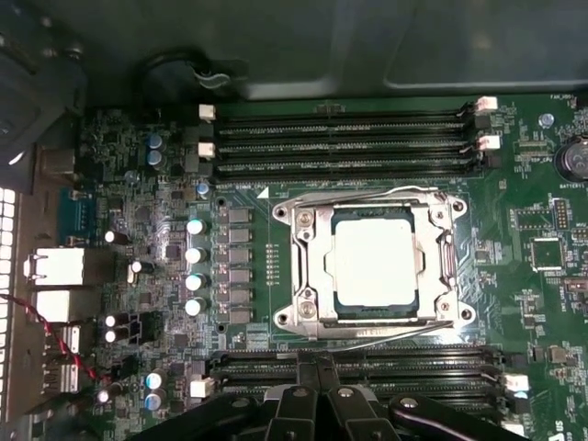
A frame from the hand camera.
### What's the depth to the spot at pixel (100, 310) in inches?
8

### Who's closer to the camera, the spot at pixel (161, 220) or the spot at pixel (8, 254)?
spot at pixel (8, 254)

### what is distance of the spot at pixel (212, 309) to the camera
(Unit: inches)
7

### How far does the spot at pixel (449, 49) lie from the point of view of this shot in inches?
6

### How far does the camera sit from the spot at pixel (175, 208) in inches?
8

